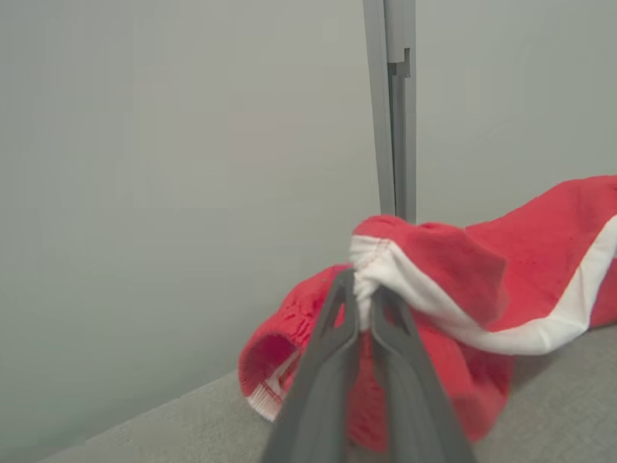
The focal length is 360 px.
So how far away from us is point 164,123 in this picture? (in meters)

approximately 0.39 meters

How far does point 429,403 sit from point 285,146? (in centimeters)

approximately 40 centimeters

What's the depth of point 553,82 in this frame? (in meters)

approximately 0.53 meters

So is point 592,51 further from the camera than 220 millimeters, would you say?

yes

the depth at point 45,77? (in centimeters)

approximately 34 centimeters

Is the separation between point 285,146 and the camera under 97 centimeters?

yes

